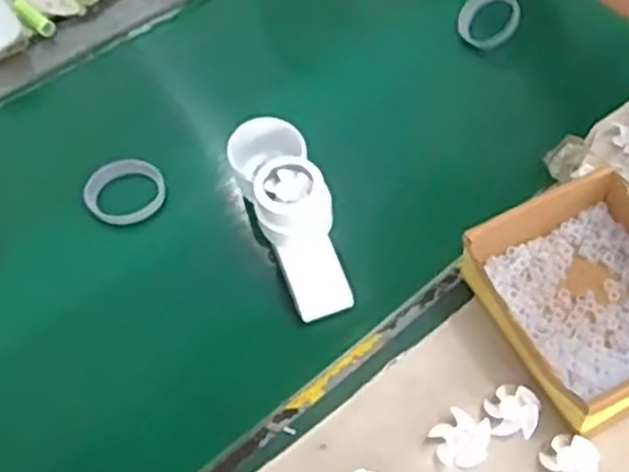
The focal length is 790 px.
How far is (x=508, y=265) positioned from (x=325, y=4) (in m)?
0.416

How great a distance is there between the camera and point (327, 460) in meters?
0.527

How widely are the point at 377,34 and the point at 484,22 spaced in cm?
12.8

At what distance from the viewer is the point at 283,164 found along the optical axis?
608 mm

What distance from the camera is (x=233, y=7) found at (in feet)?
2.838

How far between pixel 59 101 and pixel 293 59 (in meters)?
0.224

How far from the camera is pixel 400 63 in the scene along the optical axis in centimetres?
87.6

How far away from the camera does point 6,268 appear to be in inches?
27.17

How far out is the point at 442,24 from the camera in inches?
34.89

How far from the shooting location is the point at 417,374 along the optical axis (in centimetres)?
55.7

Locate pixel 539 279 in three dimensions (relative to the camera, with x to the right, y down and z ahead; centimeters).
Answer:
(17.3, 3.3, 58.5)

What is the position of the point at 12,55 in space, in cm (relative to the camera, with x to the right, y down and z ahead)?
(-26.0, -16.0, 82.4)

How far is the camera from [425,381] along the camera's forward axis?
554 millimetres

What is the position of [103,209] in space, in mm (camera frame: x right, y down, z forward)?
(-162, -19, 707)

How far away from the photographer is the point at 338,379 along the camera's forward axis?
572mm
